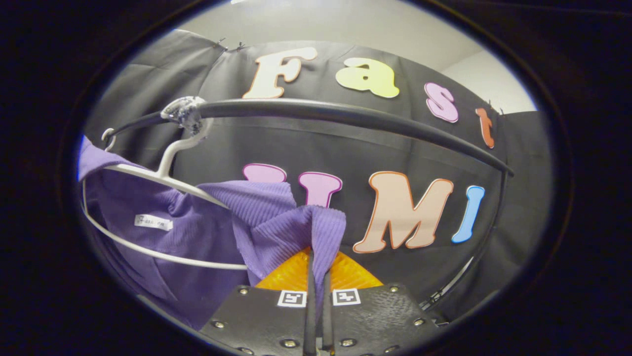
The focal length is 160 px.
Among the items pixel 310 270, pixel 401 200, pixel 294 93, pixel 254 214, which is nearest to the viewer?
pixel 310 270

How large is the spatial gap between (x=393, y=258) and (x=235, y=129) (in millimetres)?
766

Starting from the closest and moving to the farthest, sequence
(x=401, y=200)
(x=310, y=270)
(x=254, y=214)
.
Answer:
(x=310, y=270) → (x=254, y=214) → (x=401, y=200)

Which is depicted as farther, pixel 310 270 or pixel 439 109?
pixel 439 109

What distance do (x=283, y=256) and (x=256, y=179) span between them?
0.40 metres

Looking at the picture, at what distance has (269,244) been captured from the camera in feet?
0.41

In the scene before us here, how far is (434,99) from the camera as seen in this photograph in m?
0.45

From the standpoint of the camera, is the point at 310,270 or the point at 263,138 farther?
the point at 263,138

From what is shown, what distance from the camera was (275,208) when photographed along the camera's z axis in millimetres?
126

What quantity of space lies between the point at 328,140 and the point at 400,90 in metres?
0.40

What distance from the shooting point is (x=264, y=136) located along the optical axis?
1.562 feet

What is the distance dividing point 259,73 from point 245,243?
70.0cm

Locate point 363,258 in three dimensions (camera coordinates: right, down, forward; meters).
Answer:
(0.154, 0.292, 0.456)

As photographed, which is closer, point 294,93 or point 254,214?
point 254,214

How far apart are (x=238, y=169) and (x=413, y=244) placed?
26.64 inches

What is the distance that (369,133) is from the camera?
449mm

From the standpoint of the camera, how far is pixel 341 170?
45.4cm

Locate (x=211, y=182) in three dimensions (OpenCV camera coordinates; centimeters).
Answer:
(-38.2, 0.1, 47.5)

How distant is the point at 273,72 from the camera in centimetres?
47.3

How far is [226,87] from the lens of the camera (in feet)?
1.52

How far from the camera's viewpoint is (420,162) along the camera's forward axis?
1.406 feet

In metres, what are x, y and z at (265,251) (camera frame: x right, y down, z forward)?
(-0.047, 0.072, 0.125)

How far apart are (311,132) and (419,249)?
24.00 inches
